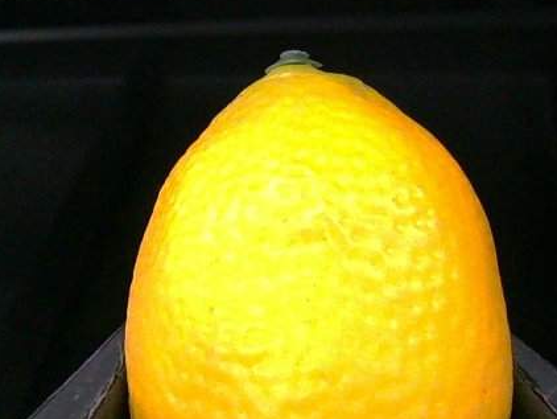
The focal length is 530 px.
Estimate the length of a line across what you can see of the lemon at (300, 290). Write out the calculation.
True size: about 5.2 cm
Edge pixels: (130, 290), (502, 290)
Size in the image = 502 - 130 = 372 px
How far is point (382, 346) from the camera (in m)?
0.06
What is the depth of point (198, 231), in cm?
6.8
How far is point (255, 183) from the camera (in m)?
0.07
